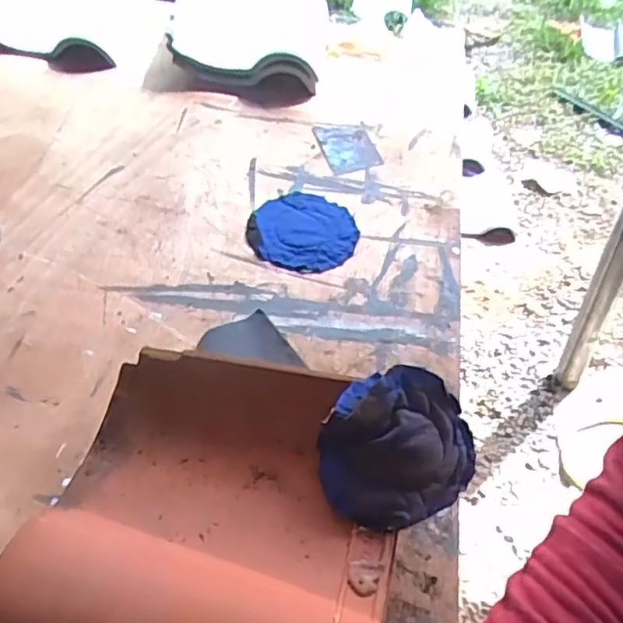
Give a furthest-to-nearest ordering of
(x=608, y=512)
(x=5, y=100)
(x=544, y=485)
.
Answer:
1. (x=544, y=485)
2. (x=5, y=100)
3. (x=608, y=512)

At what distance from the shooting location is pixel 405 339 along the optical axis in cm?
76.1

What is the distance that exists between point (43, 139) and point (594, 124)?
235.9 centimetres

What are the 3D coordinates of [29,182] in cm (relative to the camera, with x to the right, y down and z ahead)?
(-44.8, -20.5, 93.0)

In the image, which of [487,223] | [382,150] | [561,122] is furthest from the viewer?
[561,122]

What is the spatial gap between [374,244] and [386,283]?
0.084 metres

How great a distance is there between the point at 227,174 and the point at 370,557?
0.668m

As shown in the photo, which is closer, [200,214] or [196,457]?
[196,457]

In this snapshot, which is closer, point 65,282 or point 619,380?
point 65,282

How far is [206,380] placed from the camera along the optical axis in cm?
60.2

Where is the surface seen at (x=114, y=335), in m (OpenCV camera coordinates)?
(-0.255, 0.031, 0.754)

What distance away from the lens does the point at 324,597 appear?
49.7cm

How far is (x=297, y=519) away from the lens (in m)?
0.548

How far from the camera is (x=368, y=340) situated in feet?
2.492

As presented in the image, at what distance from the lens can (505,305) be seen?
1.854 m

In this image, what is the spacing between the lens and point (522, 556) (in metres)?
1.324

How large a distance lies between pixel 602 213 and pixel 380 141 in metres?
1.500

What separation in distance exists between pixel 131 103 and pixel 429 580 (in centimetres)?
97.1

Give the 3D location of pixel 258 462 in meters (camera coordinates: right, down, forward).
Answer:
(-0.053, 0.150, 0.578)

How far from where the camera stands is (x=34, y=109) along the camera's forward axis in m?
1.114

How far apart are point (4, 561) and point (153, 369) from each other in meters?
0.215

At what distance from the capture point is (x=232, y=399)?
59.6 cm
